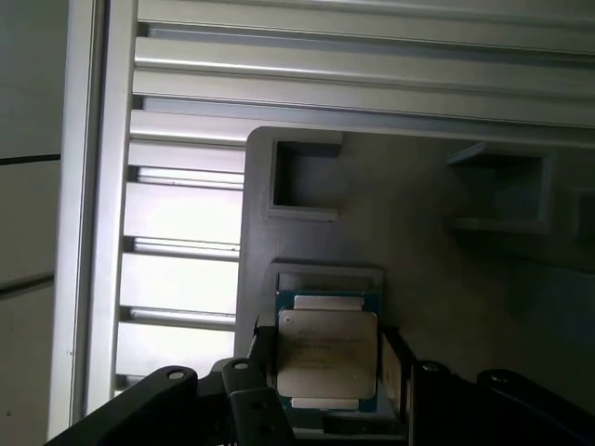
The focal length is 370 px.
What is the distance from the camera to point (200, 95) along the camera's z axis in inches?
7.92

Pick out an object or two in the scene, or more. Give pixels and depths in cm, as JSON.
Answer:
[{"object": "cpu", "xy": [328, 358], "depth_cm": 15.4}, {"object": "grey tray", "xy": [419, 233], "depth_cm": 19.6}]

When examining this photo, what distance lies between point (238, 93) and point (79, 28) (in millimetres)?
93

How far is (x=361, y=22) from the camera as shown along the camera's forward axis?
0.20 meters

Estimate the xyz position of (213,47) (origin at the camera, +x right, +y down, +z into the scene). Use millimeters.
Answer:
(-47, -98, 200)

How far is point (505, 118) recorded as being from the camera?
0.659ft

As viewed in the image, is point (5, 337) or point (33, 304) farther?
point (5, 337)

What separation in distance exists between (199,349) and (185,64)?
0.522ft

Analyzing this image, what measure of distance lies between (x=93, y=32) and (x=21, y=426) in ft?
4.39

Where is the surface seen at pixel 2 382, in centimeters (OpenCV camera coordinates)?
(-89.4, 46.8, 109.8)

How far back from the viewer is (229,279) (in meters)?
0.20

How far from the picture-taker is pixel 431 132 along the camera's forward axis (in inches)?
7.94

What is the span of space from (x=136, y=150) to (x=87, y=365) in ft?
0.41

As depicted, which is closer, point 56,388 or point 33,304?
point 56,388

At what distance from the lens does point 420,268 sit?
19.7 cm

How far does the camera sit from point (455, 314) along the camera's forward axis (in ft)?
0.65

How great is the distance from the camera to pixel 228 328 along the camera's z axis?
0.21 m

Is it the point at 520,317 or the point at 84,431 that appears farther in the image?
the point at 520,317
